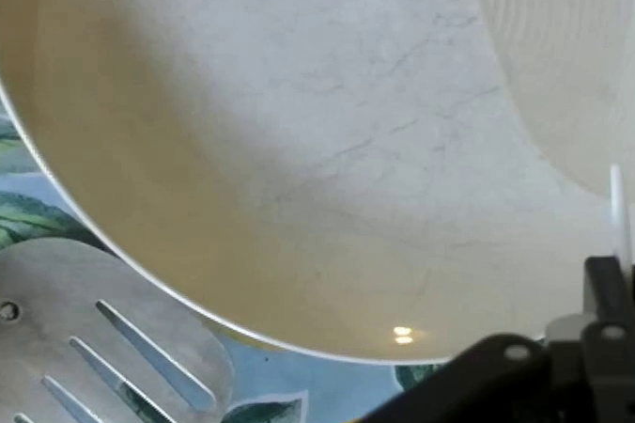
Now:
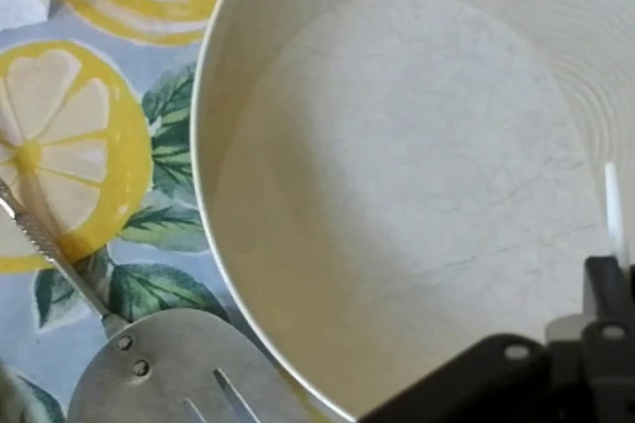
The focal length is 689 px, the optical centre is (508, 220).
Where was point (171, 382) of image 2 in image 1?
[49, 322]
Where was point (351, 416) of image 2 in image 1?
[261, 336]
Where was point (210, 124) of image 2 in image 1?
[0, 20]
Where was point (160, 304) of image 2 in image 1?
[10, 235]
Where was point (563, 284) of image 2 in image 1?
[470, 159]
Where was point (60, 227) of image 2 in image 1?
out of view
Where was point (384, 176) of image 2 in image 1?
[245, 58]
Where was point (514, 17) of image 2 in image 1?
out of view
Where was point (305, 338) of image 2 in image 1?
[191, 261]
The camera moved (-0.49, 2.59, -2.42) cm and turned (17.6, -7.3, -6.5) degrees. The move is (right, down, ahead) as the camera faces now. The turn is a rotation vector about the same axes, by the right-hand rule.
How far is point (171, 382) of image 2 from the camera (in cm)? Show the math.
Same point in image 1: (49, 322)
Lens distortion: small
Without the rotation = (49, 322) rotated by (-17.6, 7.3, 6.5) degrees = (115, 488)
Parallax in y = 488 - 382 = 106 px
Pixels from centre = 488 - 220 = 268 px
Depth = (focal length · move down - pixels from centre · move ahead) / parallax = (689 · 2.59 - 268 · (-2.42)) / 106 = (1784.51 - (-648.56)) / 106 = 2433.07 / 106 = 23.0 cm
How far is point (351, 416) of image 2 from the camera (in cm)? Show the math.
Same point in image 1: (261, 336)
Lens distortion: small
Without the rotation = (261, 336) rotated by (-17.6, 7.3, 6.5) degrees = (313, 536)
Parallax in y = 536 - 416 = 120 px
Pixels from centre = 536 - 220 = 316 px
Depth = (focal length · move down - pixels from centre · move ahead) / parallax = (689 · 2.59 - 316 · (-2.42)) / 120 = (1784.51 - (-764.72)) / 120 = 2549.23 / 120 = 21.2 cm
